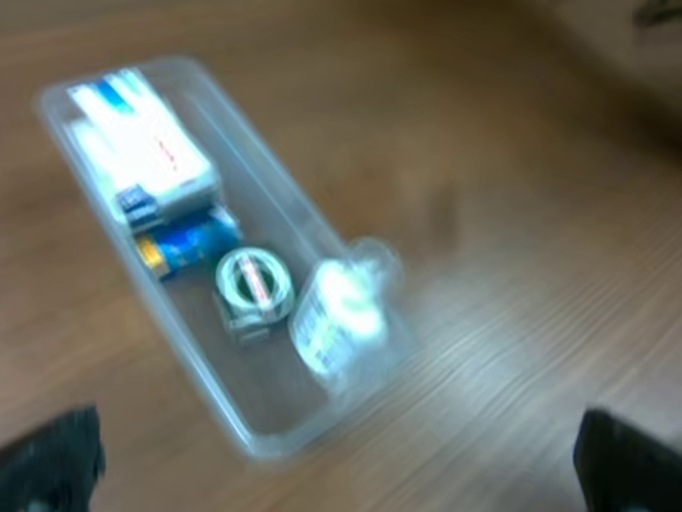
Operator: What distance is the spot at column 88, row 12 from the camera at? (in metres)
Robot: It's roughly 0.553 m from the lens.
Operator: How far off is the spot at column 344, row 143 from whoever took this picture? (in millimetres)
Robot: Maybe 549 mm.
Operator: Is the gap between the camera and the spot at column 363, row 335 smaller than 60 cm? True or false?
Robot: true
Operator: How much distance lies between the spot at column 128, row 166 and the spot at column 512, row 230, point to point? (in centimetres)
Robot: Looks like 38.8 cm.
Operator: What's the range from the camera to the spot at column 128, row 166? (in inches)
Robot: I'd estimate 13.9 in.
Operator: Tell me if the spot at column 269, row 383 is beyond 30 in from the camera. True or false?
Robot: false
